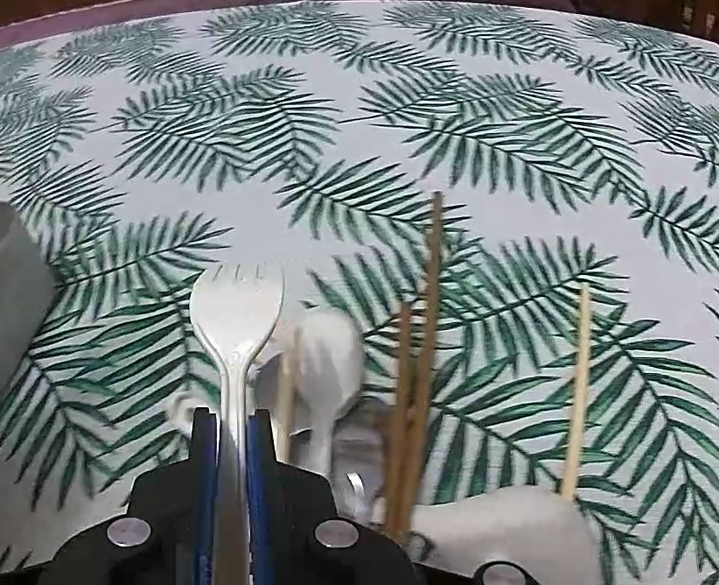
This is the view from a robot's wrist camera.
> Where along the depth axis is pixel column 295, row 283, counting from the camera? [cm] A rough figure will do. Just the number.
26
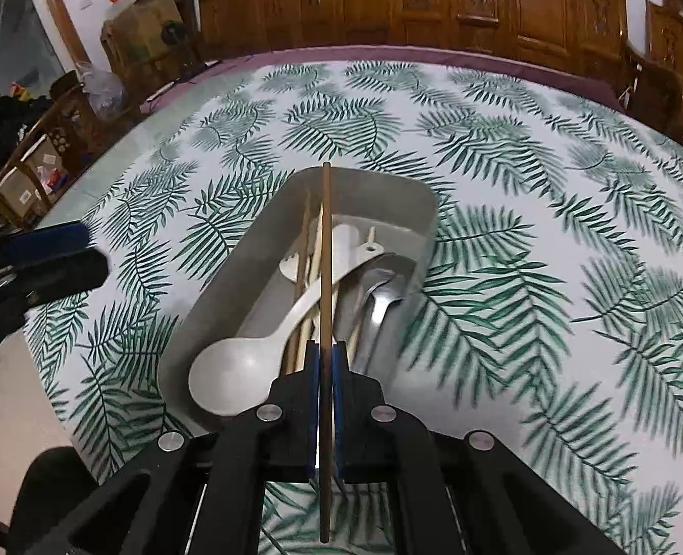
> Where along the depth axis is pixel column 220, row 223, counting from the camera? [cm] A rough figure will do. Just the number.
32
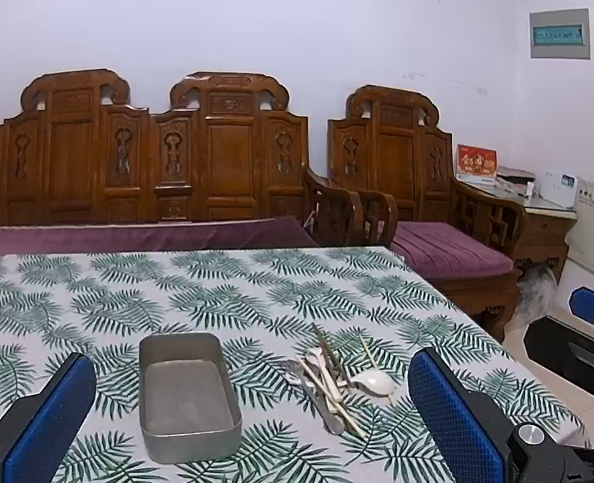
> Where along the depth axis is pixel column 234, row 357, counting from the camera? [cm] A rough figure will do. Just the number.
61
